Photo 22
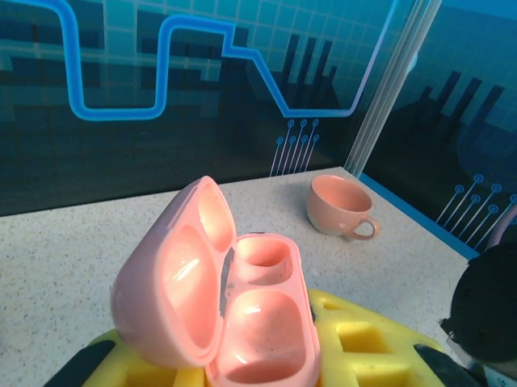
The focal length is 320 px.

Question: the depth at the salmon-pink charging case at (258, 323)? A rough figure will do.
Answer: ~7 cm.

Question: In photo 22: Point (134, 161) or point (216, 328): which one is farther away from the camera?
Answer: Point (134, 161).

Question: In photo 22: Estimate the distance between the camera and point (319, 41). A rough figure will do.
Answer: ~59 cm.

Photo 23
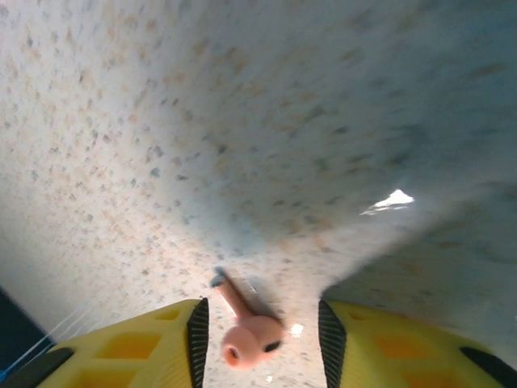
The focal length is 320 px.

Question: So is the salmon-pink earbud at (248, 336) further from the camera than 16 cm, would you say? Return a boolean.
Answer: False

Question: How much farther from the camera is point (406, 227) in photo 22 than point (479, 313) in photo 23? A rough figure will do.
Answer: 60 cm.

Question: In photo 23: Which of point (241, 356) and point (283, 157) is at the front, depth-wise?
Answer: Point (283, 157).

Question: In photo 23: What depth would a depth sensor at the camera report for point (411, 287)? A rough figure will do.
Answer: ~7 cm.

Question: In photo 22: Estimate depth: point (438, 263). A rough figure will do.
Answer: ~59 cm.

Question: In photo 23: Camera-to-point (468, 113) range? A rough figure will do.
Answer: ~5 cm.

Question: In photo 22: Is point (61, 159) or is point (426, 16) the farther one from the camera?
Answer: Point (426, 16).

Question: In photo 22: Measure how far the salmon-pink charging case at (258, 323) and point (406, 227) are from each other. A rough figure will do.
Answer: ~68 cm.

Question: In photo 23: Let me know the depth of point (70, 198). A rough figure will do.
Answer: ~15 cm.

